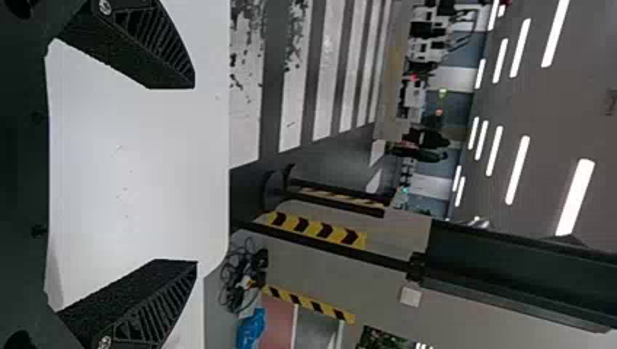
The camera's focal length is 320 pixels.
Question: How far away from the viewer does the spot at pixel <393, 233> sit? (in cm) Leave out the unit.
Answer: 236.7

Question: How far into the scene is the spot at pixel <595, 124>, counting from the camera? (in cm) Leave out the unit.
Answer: 325.3

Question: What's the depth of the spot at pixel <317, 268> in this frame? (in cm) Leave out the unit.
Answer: 238.8

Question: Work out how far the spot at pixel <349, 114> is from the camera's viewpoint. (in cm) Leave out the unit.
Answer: 433.8

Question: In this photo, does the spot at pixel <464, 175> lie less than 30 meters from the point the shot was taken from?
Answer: Yes.

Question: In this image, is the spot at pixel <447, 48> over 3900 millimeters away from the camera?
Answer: Yes.

